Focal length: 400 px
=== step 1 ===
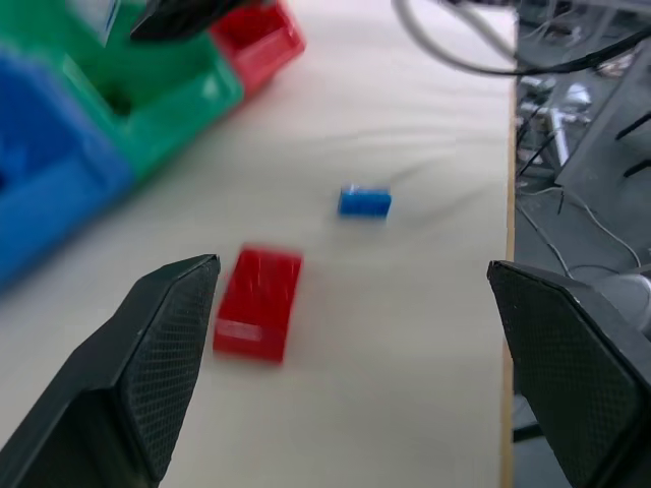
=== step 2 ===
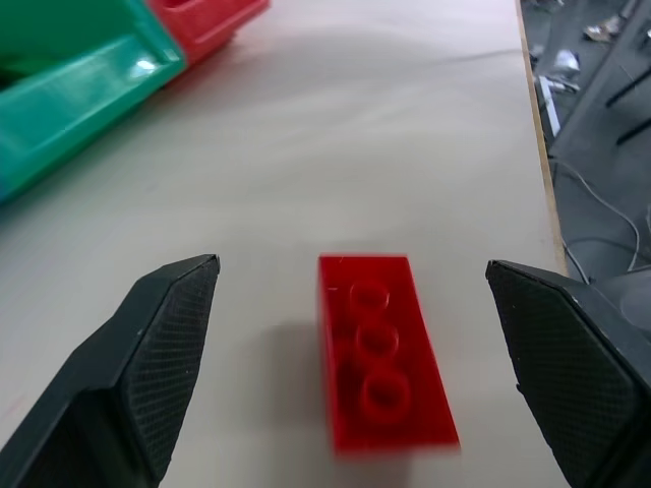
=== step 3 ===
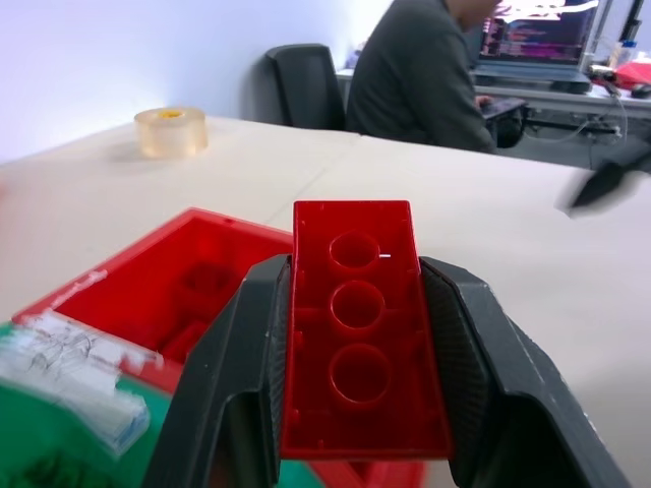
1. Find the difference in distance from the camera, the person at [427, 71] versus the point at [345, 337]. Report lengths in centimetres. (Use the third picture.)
Just about 76.6 cm.
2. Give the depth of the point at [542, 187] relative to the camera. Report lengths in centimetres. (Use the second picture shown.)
Approximately 20.8 cm.
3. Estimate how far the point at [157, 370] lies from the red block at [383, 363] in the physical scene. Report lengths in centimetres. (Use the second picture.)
It comes to 5.9 cm.
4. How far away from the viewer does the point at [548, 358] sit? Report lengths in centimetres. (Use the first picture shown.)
It's 7.6 cm away.
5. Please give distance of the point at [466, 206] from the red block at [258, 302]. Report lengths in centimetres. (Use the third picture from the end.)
Roughly 16.0 cm in a straight line.
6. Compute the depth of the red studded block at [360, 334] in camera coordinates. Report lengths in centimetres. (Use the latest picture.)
The camera is 8.4 cm from the red studded block at [360, 334].
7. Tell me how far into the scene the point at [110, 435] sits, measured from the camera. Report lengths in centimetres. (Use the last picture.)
The depth is 14.9 cm.
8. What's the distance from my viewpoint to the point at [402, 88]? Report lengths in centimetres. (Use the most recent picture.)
The depth is 90.4 cm.
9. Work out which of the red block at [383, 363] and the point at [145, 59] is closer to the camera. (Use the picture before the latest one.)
It's the red block at [383, 363].
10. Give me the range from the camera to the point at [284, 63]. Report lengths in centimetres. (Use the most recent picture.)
The point at [284, 63] sits about 101.4 cm away.
